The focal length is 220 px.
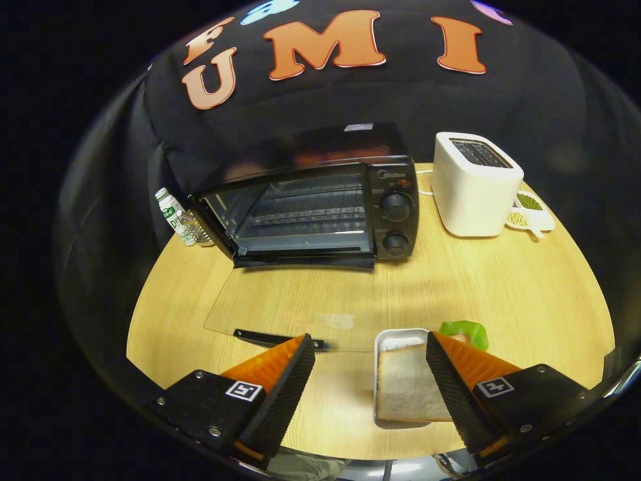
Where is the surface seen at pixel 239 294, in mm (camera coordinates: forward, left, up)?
(380, 156, -112)

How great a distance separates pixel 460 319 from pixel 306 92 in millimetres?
747

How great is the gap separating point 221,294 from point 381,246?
320 millimetres

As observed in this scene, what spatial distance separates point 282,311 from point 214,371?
182mm

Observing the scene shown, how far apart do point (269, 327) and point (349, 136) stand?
364mm

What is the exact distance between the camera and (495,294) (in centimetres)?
24.5

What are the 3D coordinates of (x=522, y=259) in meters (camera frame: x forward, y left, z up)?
(0.266, -0.356, -0.036)

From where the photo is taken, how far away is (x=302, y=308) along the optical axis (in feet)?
1.075

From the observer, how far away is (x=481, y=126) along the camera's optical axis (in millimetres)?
452

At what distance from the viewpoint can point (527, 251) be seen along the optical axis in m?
0.273

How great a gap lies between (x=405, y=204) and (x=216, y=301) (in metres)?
0.386

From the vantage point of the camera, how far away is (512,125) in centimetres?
39.5

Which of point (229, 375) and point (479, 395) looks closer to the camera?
point (479, 395)

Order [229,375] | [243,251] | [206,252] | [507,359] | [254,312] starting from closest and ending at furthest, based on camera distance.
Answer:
[229,375] → [507,359] → [254,312] → [243,251] → [206,252]

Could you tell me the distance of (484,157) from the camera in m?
0.265

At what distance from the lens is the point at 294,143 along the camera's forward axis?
1.103 ft

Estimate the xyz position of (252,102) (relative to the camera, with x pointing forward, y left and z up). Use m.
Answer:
(0.570, 0.261, 0.525)

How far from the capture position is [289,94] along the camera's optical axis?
53.3 centimetres

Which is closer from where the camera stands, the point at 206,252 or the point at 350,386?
the point at 350,386

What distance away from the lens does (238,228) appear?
403 mm

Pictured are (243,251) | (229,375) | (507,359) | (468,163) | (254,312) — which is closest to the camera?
(229,375)

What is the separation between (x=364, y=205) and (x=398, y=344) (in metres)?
0.201

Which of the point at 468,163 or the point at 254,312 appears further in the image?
the point at 254,312
